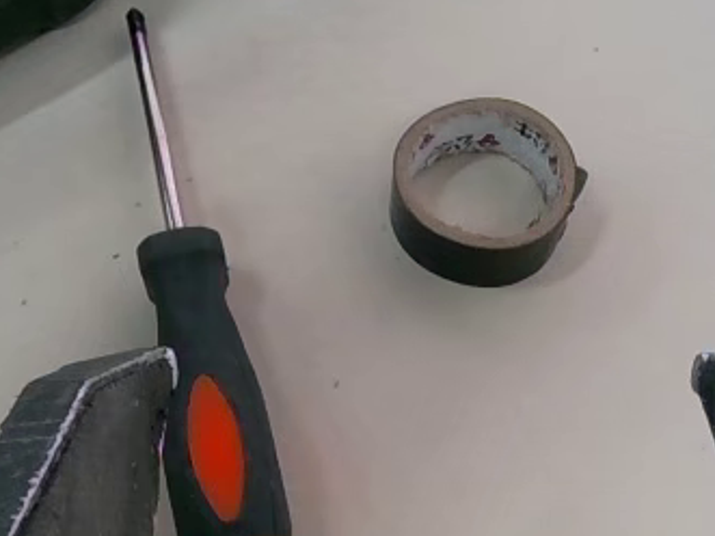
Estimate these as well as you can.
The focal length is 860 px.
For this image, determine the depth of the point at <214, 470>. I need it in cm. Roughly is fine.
18 cm
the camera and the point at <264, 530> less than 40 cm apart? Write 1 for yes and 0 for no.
1
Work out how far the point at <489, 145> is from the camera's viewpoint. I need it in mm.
239 mm
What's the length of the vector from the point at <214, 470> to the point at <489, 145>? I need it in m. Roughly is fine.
0.12 m
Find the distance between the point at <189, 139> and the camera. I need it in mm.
242 mm
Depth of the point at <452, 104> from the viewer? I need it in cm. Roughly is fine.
23 cm
